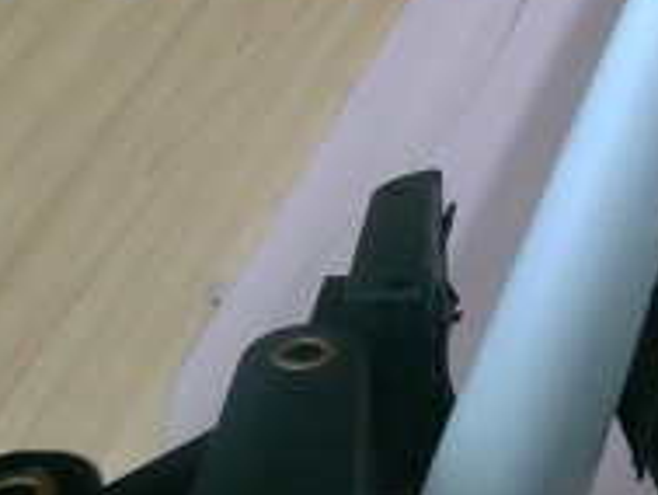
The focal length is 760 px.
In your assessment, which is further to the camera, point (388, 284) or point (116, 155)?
point (116, 155)

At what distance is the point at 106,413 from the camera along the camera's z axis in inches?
12.67

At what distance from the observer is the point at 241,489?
0.063 metres

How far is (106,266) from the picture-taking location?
35.5 centimetres

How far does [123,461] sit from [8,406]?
60 millimetres

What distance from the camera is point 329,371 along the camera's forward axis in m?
0.078

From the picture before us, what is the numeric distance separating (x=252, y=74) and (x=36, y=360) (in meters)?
0.161

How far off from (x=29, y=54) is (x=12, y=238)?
11.3 centimetres

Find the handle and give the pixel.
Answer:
[607,186]

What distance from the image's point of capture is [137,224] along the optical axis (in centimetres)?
36.1

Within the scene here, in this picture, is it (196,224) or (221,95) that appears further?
(221,95)

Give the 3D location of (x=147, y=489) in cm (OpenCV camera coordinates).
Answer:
(-1.6, 2.2, 7.4)

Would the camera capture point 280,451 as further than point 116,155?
No

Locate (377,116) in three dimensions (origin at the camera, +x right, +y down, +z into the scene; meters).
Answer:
(0.014, -0.037, 0.216)

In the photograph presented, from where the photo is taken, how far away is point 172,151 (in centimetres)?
37.5

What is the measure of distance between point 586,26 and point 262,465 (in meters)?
0.181

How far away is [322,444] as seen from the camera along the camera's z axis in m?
0.067

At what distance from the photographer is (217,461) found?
6.6 centimetres
